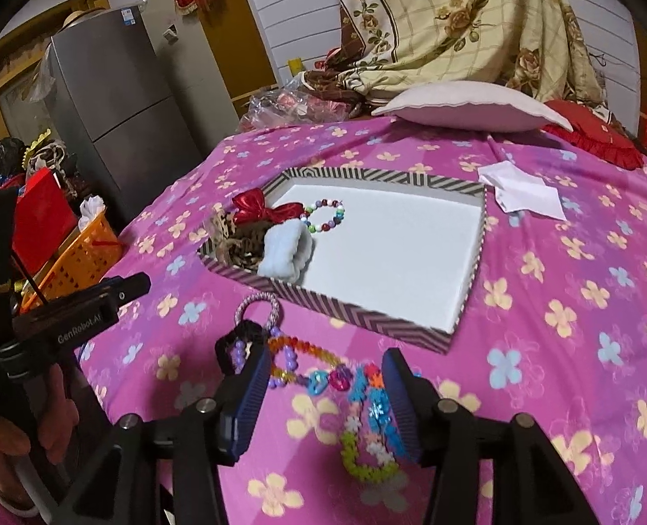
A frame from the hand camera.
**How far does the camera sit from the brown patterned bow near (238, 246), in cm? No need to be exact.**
31

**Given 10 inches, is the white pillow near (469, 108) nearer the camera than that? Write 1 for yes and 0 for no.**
0

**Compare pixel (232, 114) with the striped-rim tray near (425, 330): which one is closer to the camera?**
striped-rim tray near (425, 330)

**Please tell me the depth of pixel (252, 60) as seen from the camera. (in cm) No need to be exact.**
109

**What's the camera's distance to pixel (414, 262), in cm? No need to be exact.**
28

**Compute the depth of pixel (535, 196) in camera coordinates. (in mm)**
289

